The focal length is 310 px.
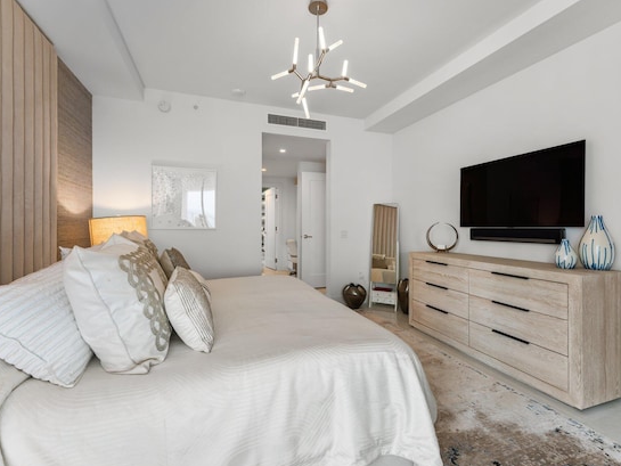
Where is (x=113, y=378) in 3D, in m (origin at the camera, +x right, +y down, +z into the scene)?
(-0.66, 0.49, 1.04)

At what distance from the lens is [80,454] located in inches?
34.4

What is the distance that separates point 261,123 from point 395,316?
9.78 feet

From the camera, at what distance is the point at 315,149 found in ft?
16.7

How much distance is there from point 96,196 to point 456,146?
13.0ft

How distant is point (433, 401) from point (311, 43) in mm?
2737

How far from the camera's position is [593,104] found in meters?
2.26

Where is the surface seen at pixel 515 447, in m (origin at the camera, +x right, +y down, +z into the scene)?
(1.04, 1.09, 1.57)

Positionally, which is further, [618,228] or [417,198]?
[417,198]

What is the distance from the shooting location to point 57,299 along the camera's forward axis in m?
1.12

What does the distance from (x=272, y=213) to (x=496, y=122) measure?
229 inches

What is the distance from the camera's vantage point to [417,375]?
127cm

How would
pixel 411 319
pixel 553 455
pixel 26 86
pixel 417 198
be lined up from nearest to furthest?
1. pixel 553 455
2. pixel 26 86
3. pixel 411 319
4. pixel 417 198

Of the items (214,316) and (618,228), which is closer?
(214,316)

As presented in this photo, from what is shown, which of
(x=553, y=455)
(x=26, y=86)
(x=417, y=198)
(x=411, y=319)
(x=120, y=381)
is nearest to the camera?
(x=120, y=381)

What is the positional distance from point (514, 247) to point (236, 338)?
2.67 meters

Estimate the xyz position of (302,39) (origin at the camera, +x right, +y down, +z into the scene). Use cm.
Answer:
(-7, -160, 256)

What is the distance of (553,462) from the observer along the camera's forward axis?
1469mm

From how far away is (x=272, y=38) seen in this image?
255 cm

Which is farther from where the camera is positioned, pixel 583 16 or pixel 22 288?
pixel 583 16

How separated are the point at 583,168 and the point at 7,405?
3.27 m

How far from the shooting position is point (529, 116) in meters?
2.72

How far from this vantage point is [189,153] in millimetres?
3641
